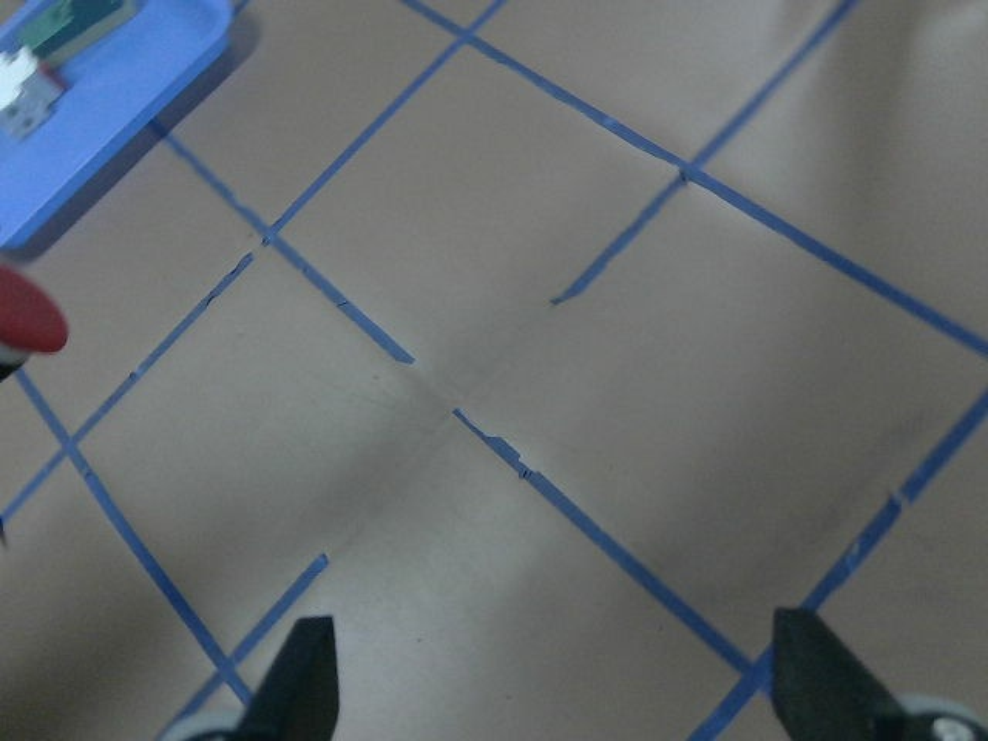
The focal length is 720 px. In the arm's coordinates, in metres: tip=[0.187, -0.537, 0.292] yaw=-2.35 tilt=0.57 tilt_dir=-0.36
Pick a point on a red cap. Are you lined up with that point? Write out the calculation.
Red cap: at (30, 315)
Going straight down, the gripper lands at: (648, 655)
Error right in the picture ~ -0.174 m
Error up in the picture ~ 0.104 m
Picture right, in the arm's axes = (cos(yaw), sin(yaw)) = (cos(-2.35), sin(-2.35)) = (-0.703, -0.711)
Picture up, in the arm's axes = (-sin(yaw), cos(yaw)) = (0.711, -0.703)
Move = error right * picture right + error up * picture up = -0.174 * (-0.703, -0.711) + 0.104 * (0.711, -0.703) = (0.196, 0.051) m
New position = tip + move = (0.187, -0.537) + (0.196, 0.051) = (0.383, -0.486) m
Distance to move = sqrt(0.196**2 + 0.051**2) = 0.203 m
Lined up (within 0.02 m)? 0.203 >= 0.02, so no
